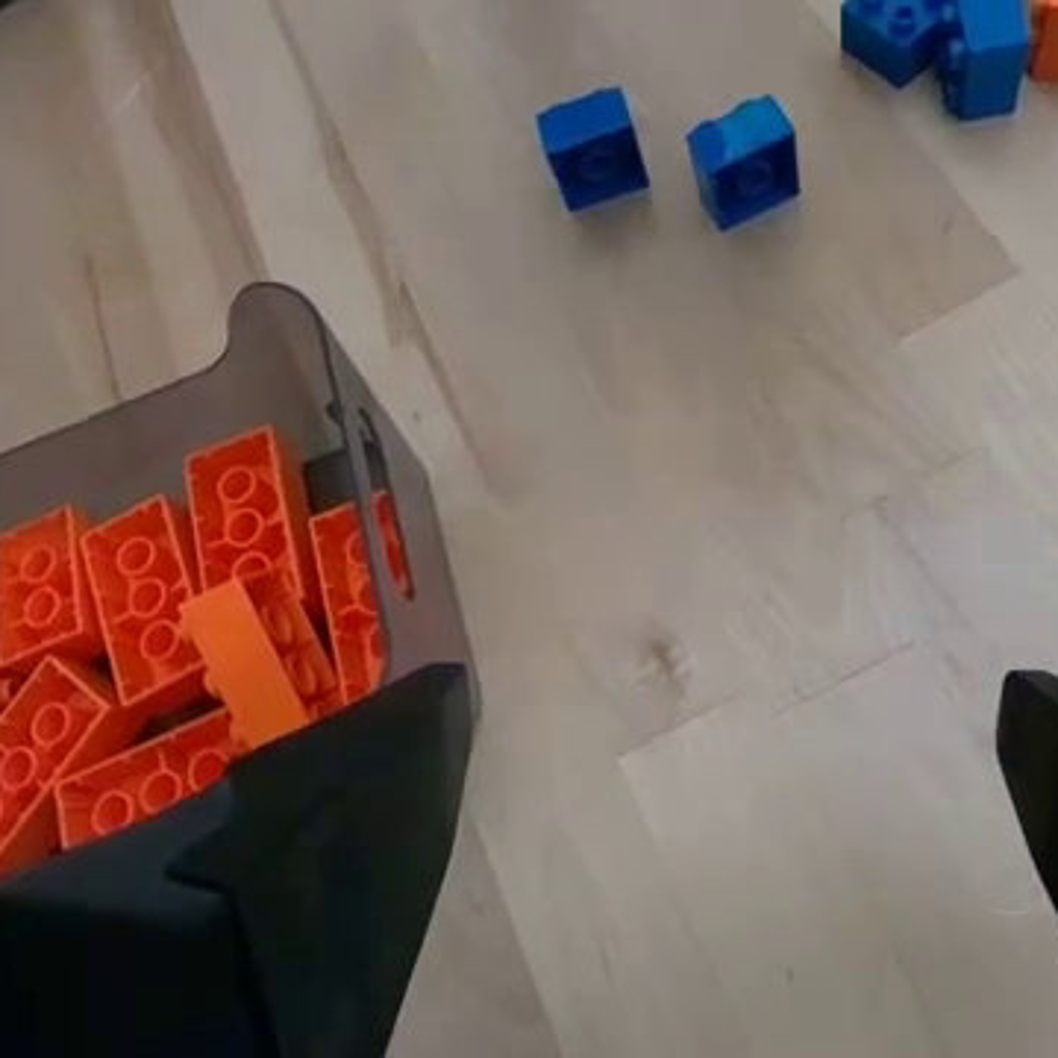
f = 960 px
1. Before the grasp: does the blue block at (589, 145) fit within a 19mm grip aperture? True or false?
False
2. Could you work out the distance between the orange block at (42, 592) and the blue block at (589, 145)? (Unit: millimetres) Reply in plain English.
About 236mm apart.
